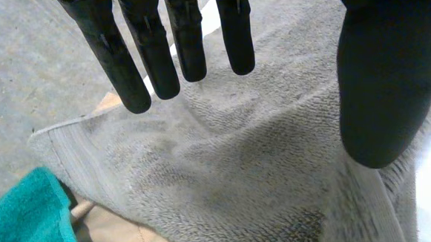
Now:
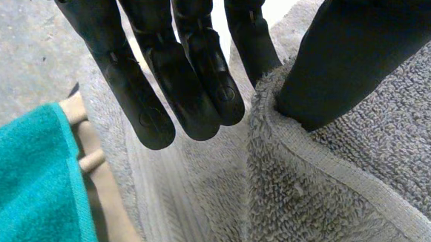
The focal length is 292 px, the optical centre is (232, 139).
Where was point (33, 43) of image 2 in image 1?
[20, 118]
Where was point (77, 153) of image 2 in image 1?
[69, 203]
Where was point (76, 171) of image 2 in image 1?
[67, 217]
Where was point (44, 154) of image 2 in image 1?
[38, 211]
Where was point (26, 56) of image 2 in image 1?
[17, 131]
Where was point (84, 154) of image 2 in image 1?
[77, 203]
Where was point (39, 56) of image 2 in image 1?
[29, 128]
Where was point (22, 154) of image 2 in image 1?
[18, 215]
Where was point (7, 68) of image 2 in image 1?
[1, 146]
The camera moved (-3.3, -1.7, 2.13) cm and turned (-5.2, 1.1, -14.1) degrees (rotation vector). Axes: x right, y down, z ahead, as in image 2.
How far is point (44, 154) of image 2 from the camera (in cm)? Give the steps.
Match in image 1: (38, 211)
Lens distortion: small
Without the rotation = (38, 211) rotated by (5.2, -1.1, 14.1) degrees = (23, 135)
Shift in x = 23 - 44 = -21 px
Pixels from centre = 23 - 232 = -209 px
Depth = (focal length × move right - pixels from centre × move ahead) / shift = (292 × (-3.3) - (-209) × 2.13) / (-21) = (-963.6 - (-445.17)) / (-21) = -518.43 / (-21) = 24.7 cm
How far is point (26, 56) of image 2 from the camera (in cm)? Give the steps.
Match in image 1: (17, 131)
Lens distortion: small
Without the rotation = (17, 131) rotated by (5.2, -1.1, 14.1) degrees = (17, 50)
Shift in x = 17 - 26 = -9 px, too small to triangulate
Depth by eye ≈ 50.9 cm
